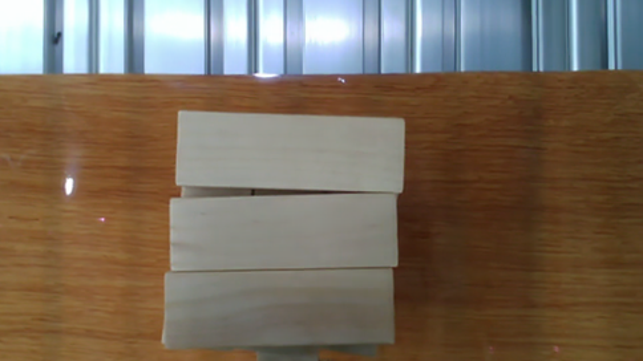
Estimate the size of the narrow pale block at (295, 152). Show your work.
True size: about 7.5 cm
Edges: (176, 148), (402, 156)
Size in pixels = sqrt((402 - 176)^2 + (156 - 148)^2) = 226 px
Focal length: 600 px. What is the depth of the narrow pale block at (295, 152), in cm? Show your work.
Depth = focal length * true size / size in pixels = 600 * 7.5 / 226 = 19.9 cm
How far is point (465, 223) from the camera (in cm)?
29.8
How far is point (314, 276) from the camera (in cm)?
19.8
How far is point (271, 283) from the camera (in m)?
0.20
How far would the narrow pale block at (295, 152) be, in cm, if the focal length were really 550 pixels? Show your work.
Depth = focal length * true size / size in pixels = 550 * 7.5 / 226 = 18.3 cm
